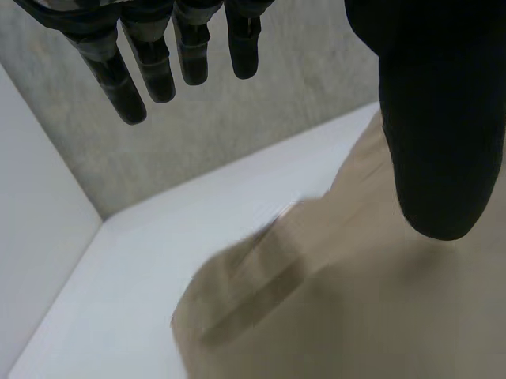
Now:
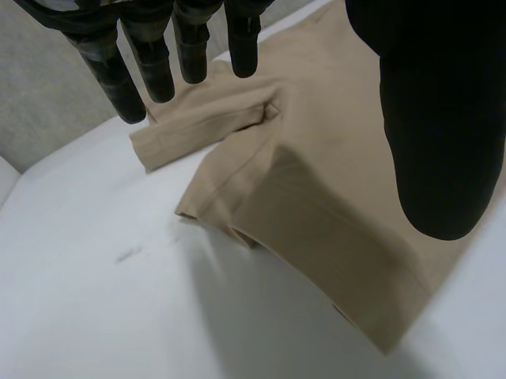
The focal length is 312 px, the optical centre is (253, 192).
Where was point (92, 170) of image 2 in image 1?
[177, 237]
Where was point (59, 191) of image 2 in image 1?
[142, 254]
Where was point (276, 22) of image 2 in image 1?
[369, 102]
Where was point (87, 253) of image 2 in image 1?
[176, 356]
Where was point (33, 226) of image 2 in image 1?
[114, 292]
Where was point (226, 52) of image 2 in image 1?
[316, 127]
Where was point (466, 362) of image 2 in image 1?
out of view
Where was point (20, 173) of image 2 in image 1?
[103, 220]
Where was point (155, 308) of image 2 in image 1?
out of view
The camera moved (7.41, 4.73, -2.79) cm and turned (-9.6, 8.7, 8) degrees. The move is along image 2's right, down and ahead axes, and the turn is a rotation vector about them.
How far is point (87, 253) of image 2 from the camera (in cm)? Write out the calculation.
Same point in image 1: (176, 356)
Lens distortion: small
Corrected for the turn = (176, 356) rotated by (9.6, -8.7, -8) degrees = (151, 311)
Disparity in x = 151 - 87 = 64 px
Pixels from centre = 151 - 253 = -102 px
Depth = (focal length * move right - pixels from centre * move ahead) / disparity = (312 * 7.41 - (-102) * (-2.79)) / 64 = (2311.92 - 284.58) / 64 = 2027.34 / 64 = 31.7 cm
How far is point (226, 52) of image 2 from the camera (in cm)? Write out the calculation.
Same point in image 1: (316, 127)
Lens distortion: small
Corrected for the turn = (316, 127) rotated by (9.6, -8.7, -8) degrees = (256, 66)
Disparity in x = 256 - 226 = 30 px
Pixels from centre = 256 - 253 = 3 px
Depth = (focal length * move right - pixels from centre * move ahead) / disparity = (312 * 7.41 - 3 * (-2.79)) / 30 = (2311.92 - (-8.37)) / 30 = 2320.29 / 30 = 77.3 cm
